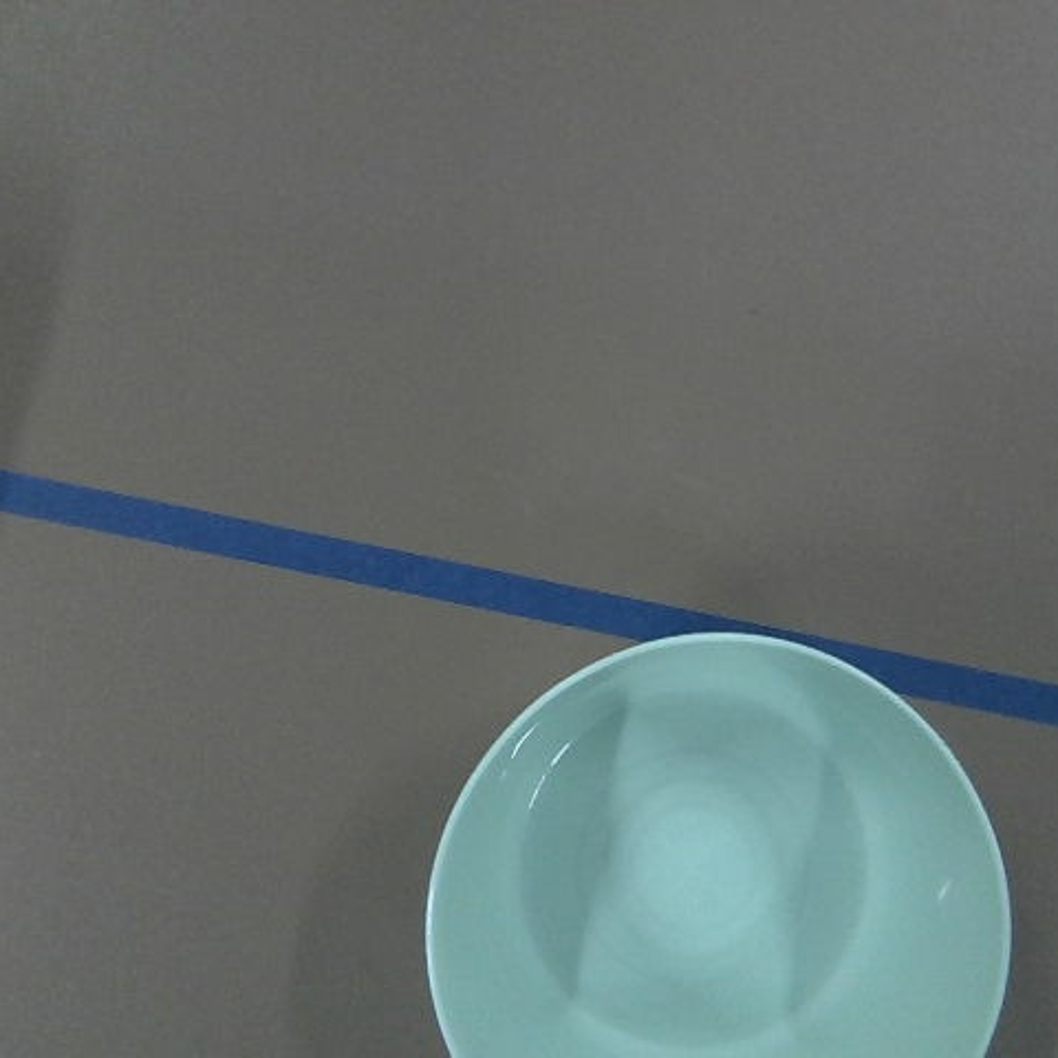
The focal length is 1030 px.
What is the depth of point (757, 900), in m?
0.245
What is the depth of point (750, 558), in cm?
25.3
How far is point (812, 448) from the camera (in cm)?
25.4
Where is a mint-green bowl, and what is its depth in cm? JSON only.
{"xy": [719, 854], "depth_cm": 24.5}
